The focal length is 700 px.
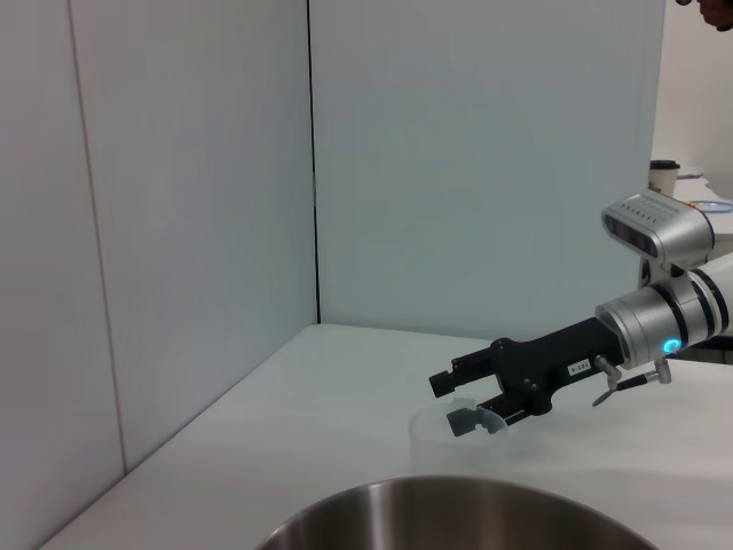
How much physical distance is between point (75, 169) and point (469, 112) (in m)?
0.47

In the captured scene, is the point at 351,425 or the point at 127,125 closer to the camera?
the point at 127,125

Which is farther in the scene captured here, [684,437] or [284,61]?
[284,61]

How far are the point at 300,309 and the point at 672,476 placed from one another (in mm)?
492

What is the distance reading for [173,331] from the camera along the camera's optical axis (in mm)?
653

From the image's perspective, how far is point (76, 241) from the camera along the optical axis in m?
0.53

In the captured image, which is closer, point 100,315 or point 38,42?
point 38,42

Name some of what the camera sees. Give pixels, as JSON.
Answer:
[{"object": "cup", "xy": [435, 433]}]

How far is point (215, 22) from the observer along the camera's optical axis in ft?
2.22

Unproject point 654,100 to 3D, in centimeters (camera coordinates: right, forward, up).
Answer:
(31.3, 74.8, 18.9)

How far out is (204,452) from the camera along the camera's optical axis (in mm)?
632

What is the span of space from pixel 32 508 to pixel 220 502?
13.5 centimetres

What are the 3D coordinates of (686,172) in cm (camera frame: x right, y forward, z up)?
(116.7, 251.1, 37.7)

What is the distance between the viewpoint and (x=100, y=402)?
0.56 metres

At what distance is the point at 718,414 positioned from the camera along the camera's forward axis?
0.68 m

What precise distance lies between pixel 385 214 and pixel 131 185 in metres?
0.39

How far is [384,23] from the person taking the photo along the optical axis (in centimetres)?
83.1

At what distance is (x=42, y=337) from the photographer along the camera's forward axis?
0.50m
